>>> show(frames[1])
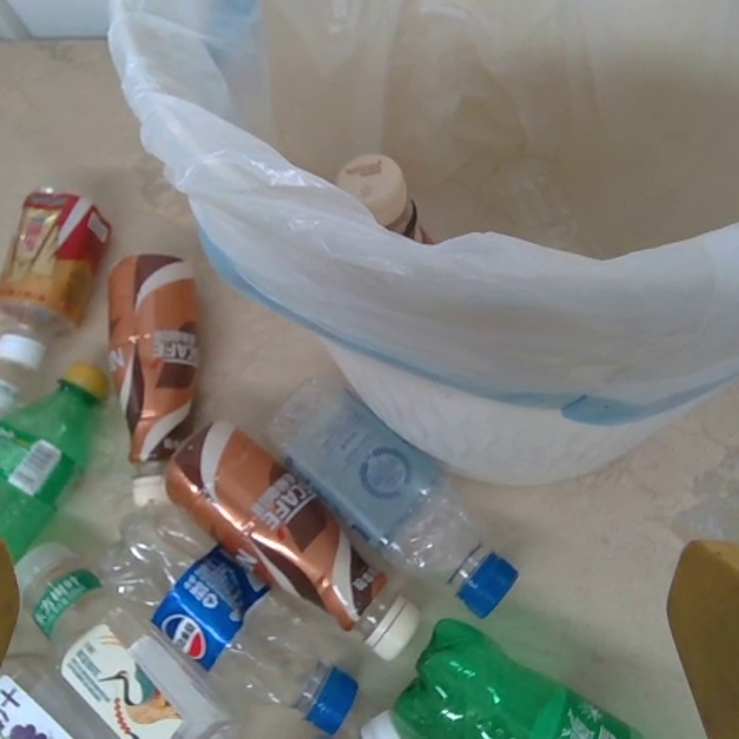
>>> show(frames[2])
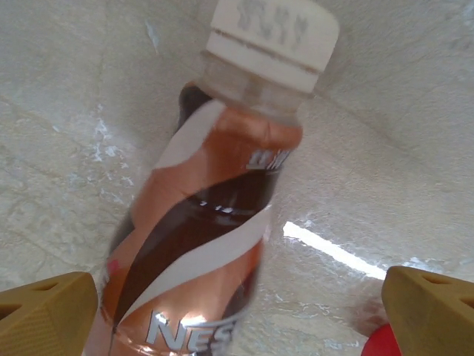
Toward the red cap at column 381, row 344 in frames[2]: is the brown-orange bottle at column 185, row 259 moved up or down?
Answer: Down.
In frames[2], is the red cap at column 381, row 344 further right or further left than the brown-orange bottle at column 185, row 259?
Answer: Right.
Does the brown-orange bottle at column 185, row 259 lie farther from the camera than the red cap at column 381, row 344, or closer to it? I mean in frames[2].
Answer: Closer.
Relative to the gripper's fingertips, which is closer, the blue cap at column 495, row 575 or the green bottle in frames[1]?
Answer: The blue cap.
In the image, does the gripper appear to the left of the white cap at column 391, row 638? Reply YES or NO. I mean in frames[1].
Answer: YES.
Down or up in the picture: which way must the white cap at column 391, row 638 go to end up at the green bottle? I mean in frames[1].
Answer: Up.
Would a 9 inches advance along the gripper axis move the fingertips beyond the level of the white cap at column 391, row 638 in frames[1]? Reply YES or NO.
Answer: YES.
